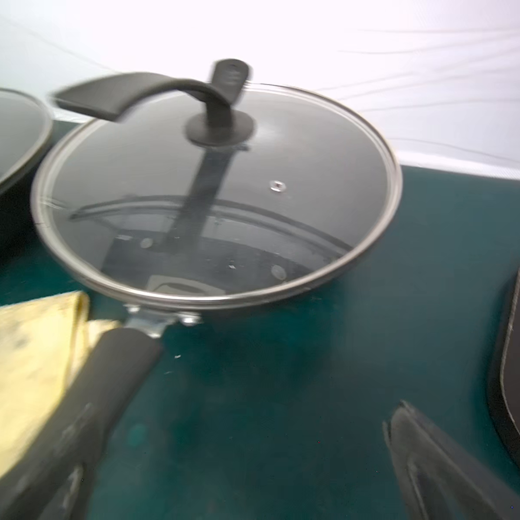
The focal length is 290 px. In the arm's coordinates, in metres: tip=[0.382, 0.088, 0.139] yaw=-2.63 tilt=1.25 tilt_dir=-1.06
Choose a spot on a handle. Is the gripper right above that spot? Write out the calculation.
Handle: at (63, 453)
Spot straight below the gripper: (238, 491)
Gap right in the image: about -0.048 m
Gap up in the image: about -0.011 m, after correcting for the viewing angle (in raw pixels, the point is above the landing spot)
Image right, in the arm's axes = (cos(yaw), sin(yaw)) = (cos(-2.63), sin(-2.63)) = (-0.872, -0.490)
Image up, in the arm's axes = (-sin(yaw), cos(yaw)) = (0.490, -0.872)
Move = gap right * image right + gap up * image up = -0.048 * (-0.872, -0.490) + (-0.011) * (0.490, -0.872) = (0.036, 0.033) m
Target = tip + move = (0.382, 0.088) + (0.036, 0.033) = (0.418, 0.121) m
Distance to move = sqrt(0.036^2 + 0.033^2) = 0.049 m
Lined up (within 0.02 m)? 0.049 >= 0.02, so no
